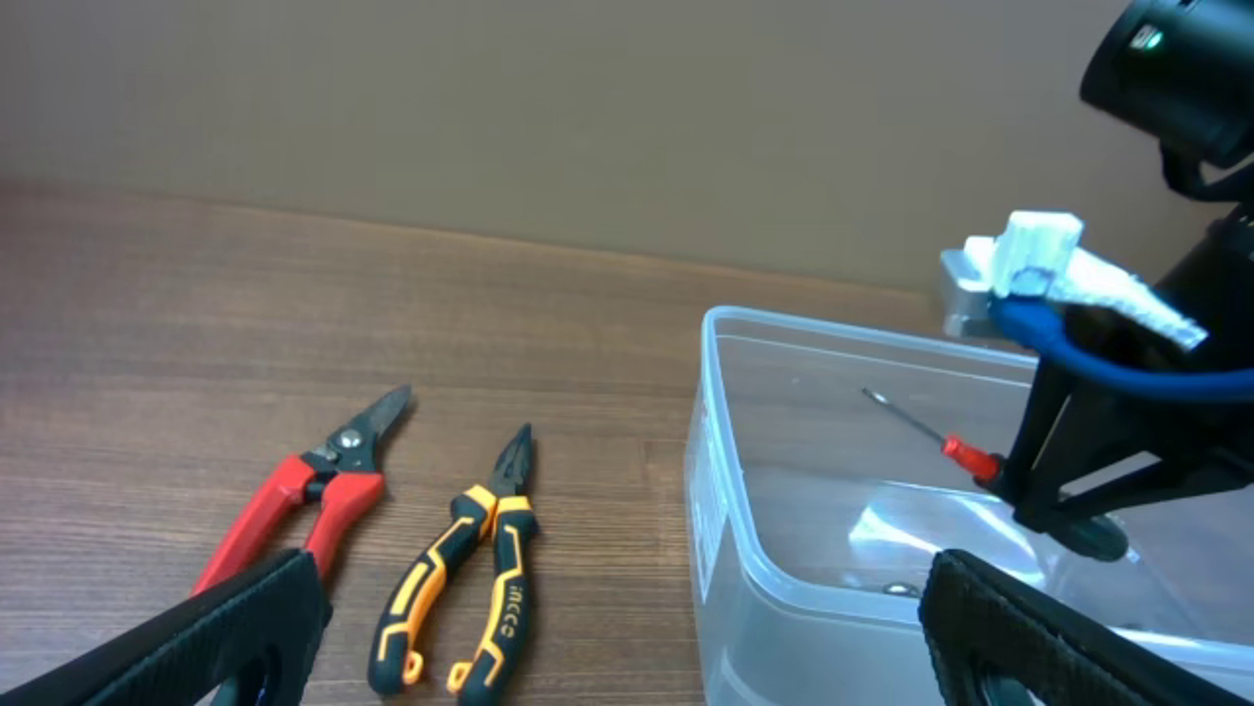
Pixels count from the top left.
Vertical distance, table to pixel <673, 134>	5 inches
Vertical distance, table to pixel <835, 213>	3 inches
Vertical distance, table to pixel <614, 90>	6 inches
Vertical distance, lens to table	10 inches
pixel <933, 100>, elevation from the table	7 inches
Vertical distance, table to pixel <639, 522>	0 inches
